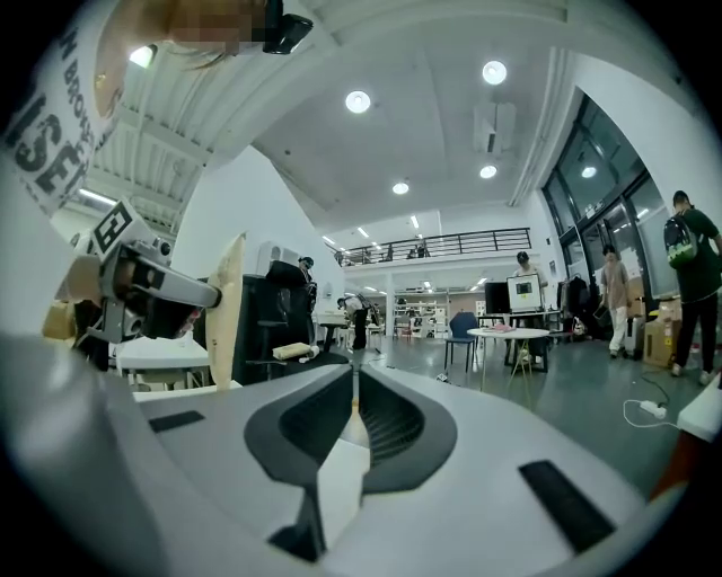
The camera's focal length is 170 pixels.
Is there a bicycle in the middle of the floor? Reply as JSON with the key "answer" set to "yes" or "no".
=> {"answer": "no"}
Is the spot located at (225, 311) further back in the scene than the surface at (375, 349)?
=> no
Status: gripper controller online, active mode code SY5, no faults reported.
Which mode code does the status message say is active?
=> The active mode code is SY5.
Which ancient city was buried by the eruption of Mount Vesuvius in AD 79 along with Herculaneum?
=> Pompeii was buried along with Herculaneum.
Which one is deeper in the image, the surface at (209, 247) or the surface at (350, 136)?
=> the surface at (350, 136)
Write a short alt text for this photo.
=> A fisheye view past a gripper into a bright, high-ceilinged workspace with several people and tables.
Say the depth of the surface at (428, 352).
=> 10.9 ft
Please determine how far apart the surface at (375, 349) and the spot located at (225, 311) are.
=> 12.3 ft
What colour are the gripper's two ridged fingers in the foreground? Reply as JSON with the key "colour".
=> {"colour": "black"}
